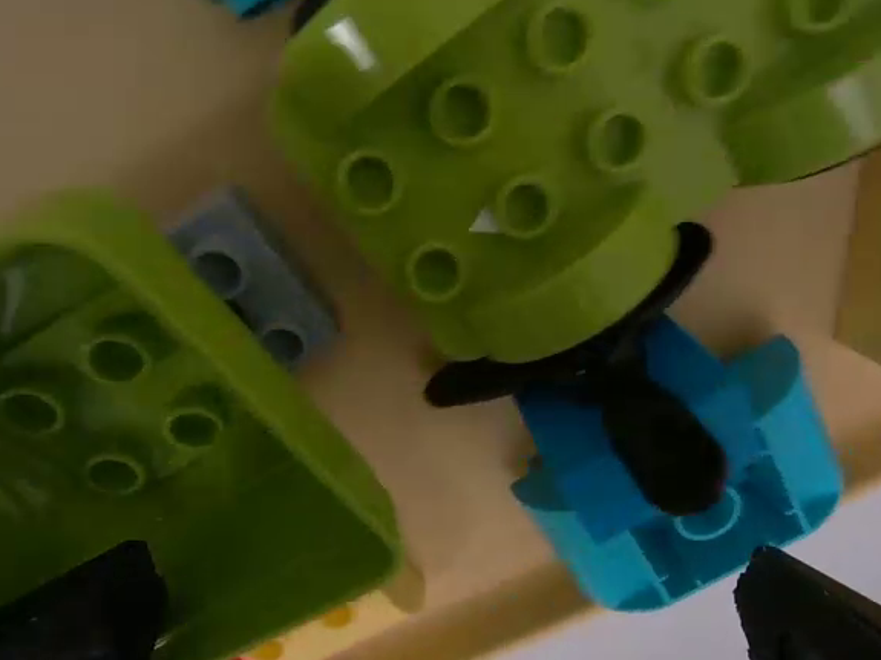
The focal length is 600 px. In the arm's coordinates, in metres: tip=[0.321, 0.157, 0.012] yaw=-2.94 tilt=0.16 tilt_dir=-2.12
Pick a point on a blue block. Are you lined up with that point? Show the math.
Blue block: pixel (579, 467)
Going straight down, the gripper lands at: (429, 468)
Gap right in the picture ~ 0.021 m
Gap up in the picture ~ 0.017 m
Picture right, in the arm's axes = (cos(yaw), sin(yaw)) = (cos(-2.94), sin(-2.94)) = (-0.980, -0.200)
Picture up, in the arm's axes = (-sin(yaw), cos(yaw)) = (0.200, -0.980)
Move = gap right * picture right + gap up * picture up = 0.021 * (-0.980, -0.200) + 0.017 * (0.200, -0.980) = (-0.017, -0.021) m
Target = tip + move = (0.321, 0.157) + (-0.017, -0.021) = (0.304, 0.136) m
Distance to move = sqrt((-0.017)**2 + (-0.021)**2) = 0.027 m
Lined up (within 0.02 m)? 0.027 >= 0.02, so no
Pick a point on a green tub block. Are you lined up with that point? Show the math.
Green tub block: pixel (265, 496)
Going straight down, the gripper lands at: (429, 468)
Gap right in the picture ~ -0.031 m
Gap up in the picture ~ 0.007 m, after correcting for the viewing angle (in raw pixels, the point is below the landing spot)
Picture right, in the arm's axes = (cos(yaw), sin(yaw)) = (cos(-2.94), sin(-2.94)) = (-0.980, -0.200)
Picture up, in the arm's axes = (-sin(yaw), cos(yaw)) = (0.200, -0.980)
Move = gap right * picture right + gap up * picture up = -0.031 * (-0.980, -0.200) + 0.007 * (0.200, -0.980) = (0.032, -0.001) m
Target = tip + move = (0.321, 0.157) + (0.032, -0.001) = (0.353, 0.156) m
Distance to move = sqrt(0.032**2 + (-0.001)**2) = 0.032 m
Lined up (within 0.02 m)? 0.032 >= 0.02, so no
